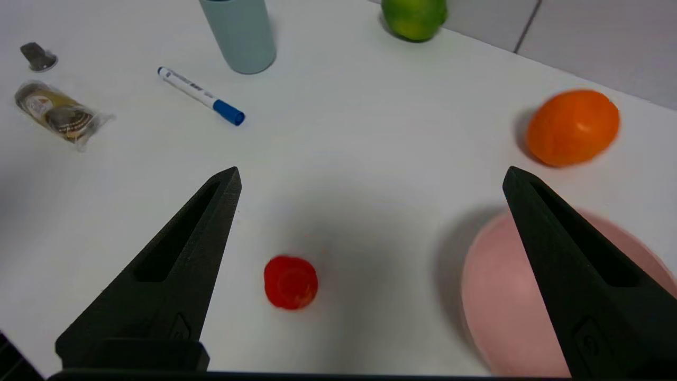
[request] Quick one: depth of the spot at (282,139)?
[reply] ~39.9 centimeters
[request] depth check: the spot at (184,143) vs the spot at (532,314), which is farther
[reply] The spot at (184,143)
[request] How much distance separates the camera from the spot at (55,330)?
[reply] ~30.4 centimeters
[request] In terms of distance from the camera, does the spot at (208,327) exceed the spot at (639,50)? Write 1 for yes and 0 for no.
[reply] 0
